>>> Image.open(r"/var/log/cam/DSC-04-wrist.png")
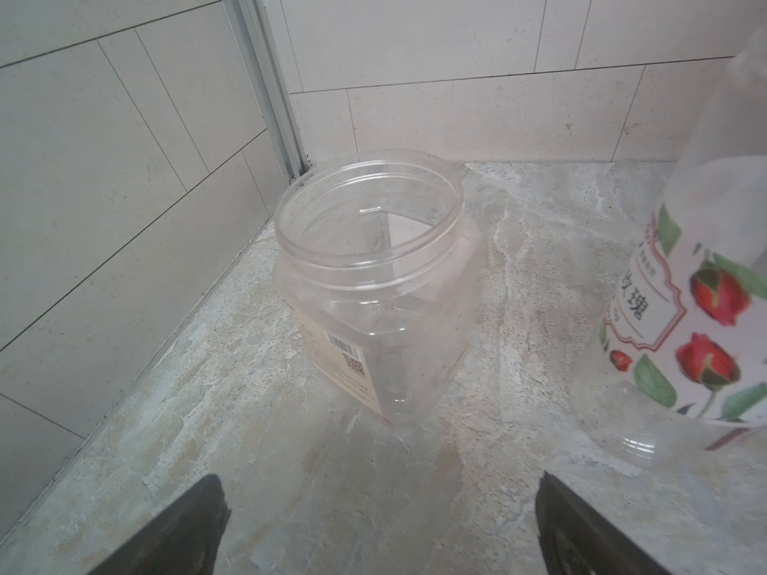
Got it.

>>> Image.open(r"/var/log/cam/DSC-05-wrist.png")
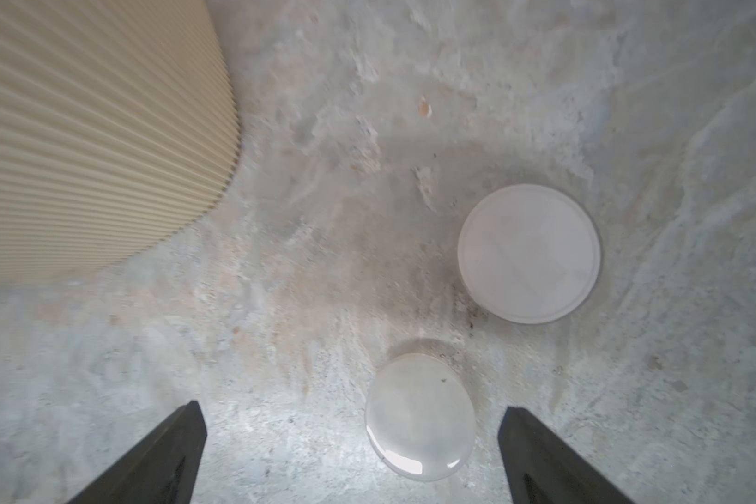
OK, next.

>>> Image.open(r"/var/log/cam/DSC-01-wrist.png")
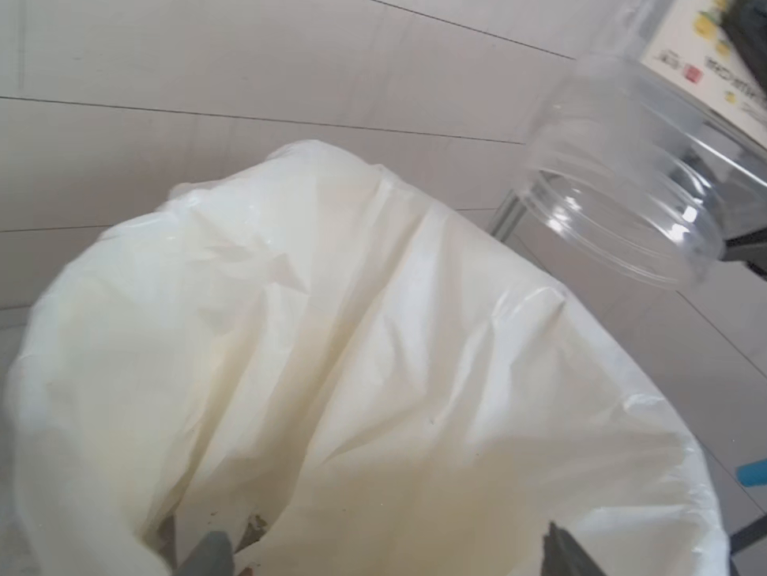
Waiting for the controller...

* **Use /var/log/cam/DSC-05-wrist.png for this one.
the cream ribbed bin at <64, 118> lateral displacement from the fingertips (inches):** 3.9 left
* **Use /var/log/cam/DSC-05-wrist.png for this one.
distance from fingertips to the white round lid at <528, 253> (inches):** 4.9
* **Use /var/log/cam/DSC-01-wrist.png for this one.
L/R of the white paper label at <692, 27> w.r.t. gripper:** right
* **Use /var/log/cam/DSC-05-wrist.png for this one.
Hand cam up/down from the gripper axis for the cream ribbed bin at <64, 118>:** up
